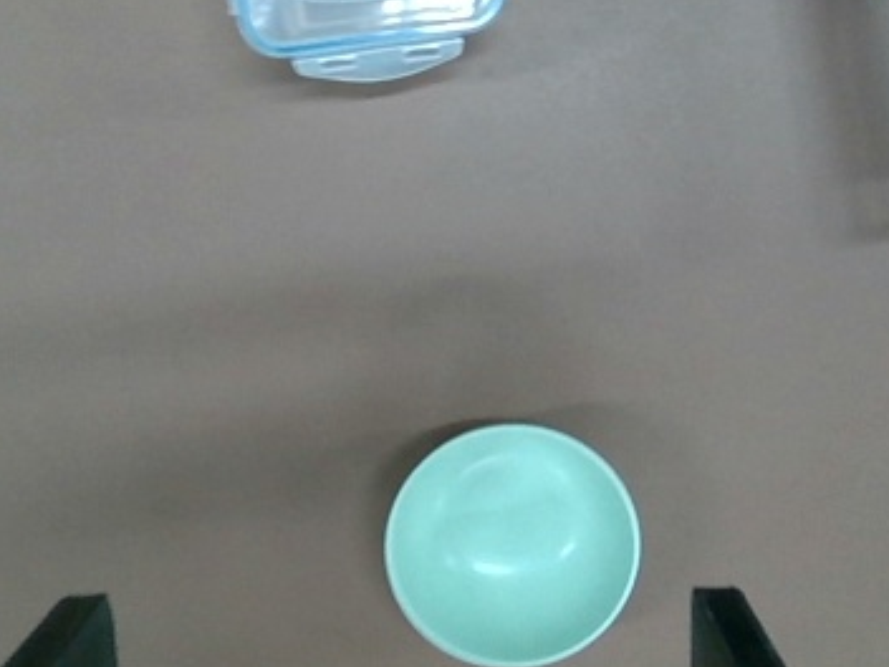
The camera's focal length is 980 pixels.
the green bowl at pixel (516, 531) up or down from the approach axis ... down
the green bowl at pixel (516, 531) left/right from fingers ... 42 mm to the right
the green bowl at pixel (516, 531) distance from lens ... 555 mm
